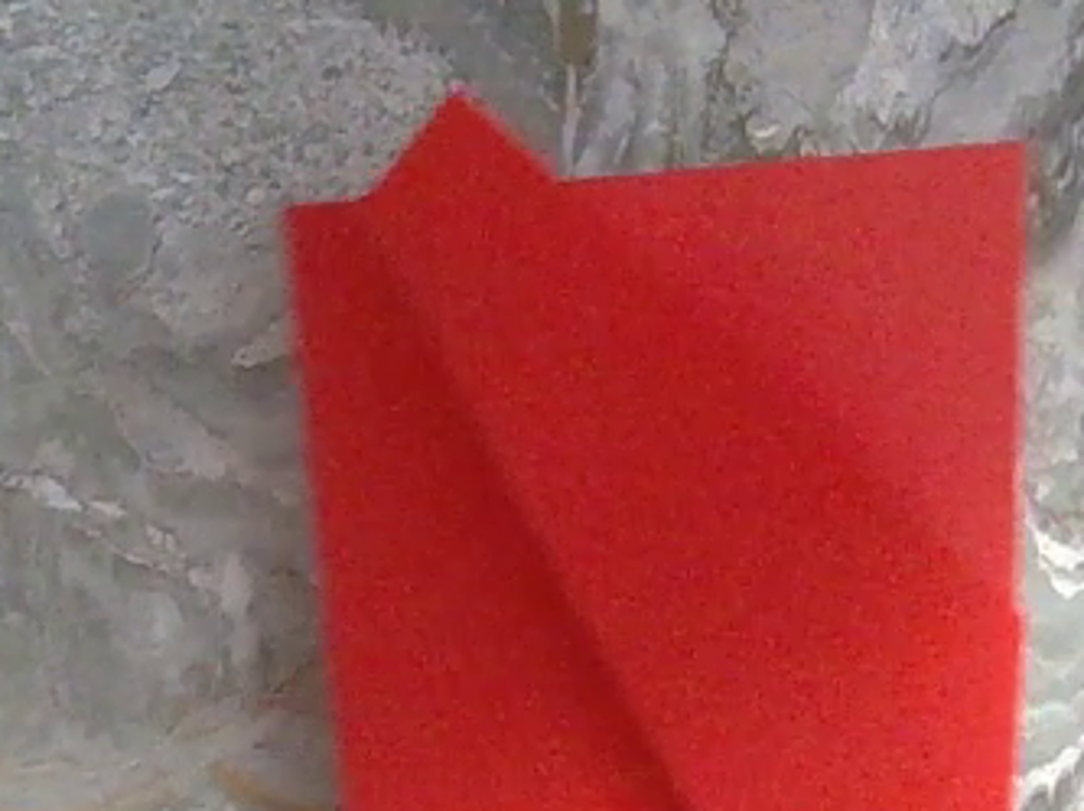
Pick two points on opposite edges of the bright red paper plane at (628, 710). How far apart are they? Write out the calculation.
True size ≈ 9.4 cm
Edges: (338, 716), (1015, 704)
Size in the image = sqrt((1015 - 338)^2 + (716 - 704)^2) = 677 px
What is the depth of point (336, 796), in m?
0.209
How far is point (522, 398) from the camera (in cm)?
16.2
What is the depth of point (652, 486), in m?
0.164
